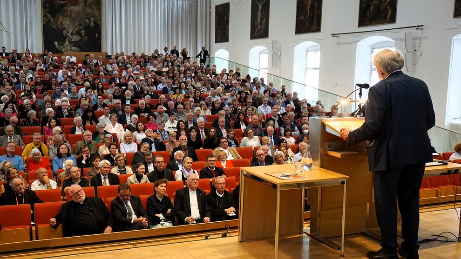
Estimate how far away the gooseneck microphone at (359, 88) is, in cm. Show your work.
Edge pixels: (328, 115), (366, 83)
Physical size across the view ≈ 41.0 cm
Size in pixels = sqrt((366 - 328)^2 + (115 - 83)^2) = 50 px
Focal length ≈ 460 px
Depth = focal length * physical size / size in pixels = 460 * 41.0 / 50 = 377.2 cm
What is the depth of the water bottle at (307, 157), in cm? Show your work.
Edge pixels: (306, 145), (310, 169)
Physical size across the view ≈ 18.9 cm
Size in pixels = sqrt((310 - 306)^2 + (169 - 145)^2) = 24 px
Depth = focal length * physical size / size in pixels = 460 * 18.9 / 24 = 362.2 cm
